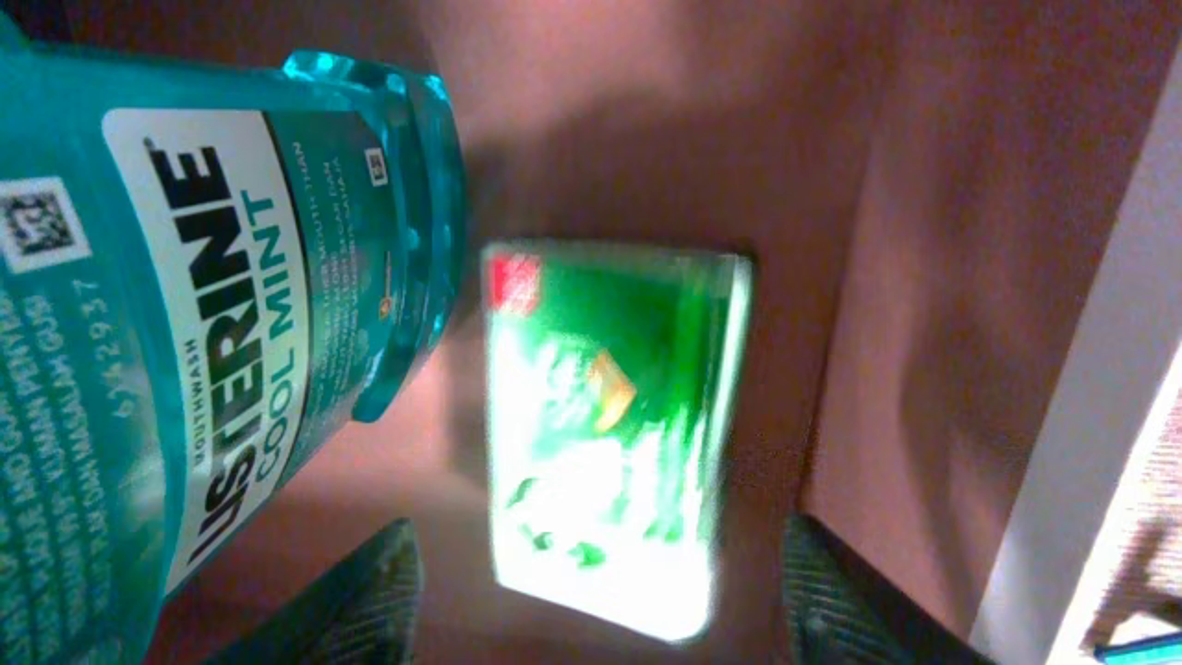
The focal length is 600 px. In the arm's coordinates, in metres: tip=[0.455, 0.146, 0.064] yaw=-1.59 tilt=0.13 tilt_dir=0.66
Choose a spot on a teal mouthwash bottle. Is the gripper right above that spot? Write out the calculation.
Teal mouthwash bottle: at (231, 202)
Spot straight below the gripper: (603, 416)
Error right in the picture ≈ -0.038 m
Error up in the picture ≈ 0.055 m
Picture right, in the arm's axes = (cos(yaw), sin(yaw)) = (cos(-1.59), sin(-1.59)) = (-0.019, -1.000)
Picture up, in the arm's axes = (-sin(yaw), cos(yaw)) = (1.000, -0.019)
Move = error right * picture right + error up * picture up = -0.038 * (-0.019, -1.000) + 0.055 * (1.000, -0.019) = (0.056, 0.037) m
Target = tip + move = (0.455, 0.146) + (0.056, 0.037) = (0.511, 0.183) m
Distance to move = sqrt(0.056^2 + 0.037^2) = 0.067 m
Lined up (within 0.02 m)? 0.067 >= 0.02, so no
